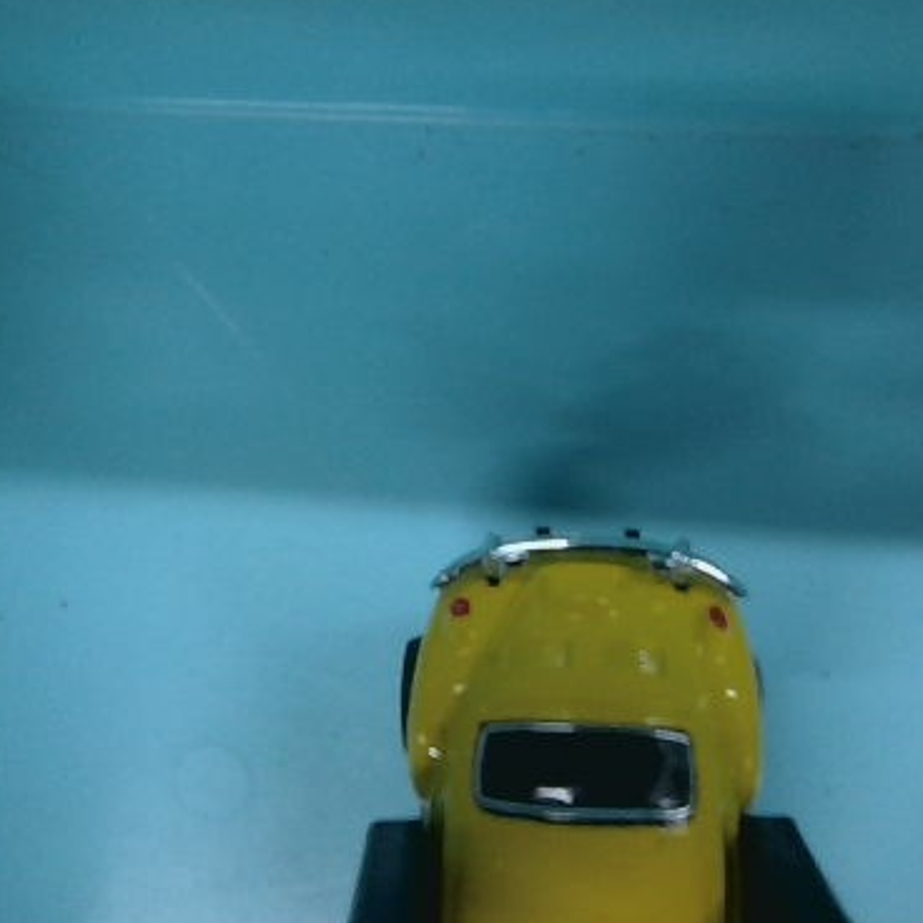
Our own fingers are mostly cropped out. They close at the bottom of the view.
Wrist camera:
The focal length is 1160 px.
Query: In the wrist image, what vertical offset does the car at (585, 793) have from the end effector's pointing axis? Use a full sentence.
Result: From the hand camera's perspective, the car at (585, 793) is offset from the gripper centerline by 0.9 in up.
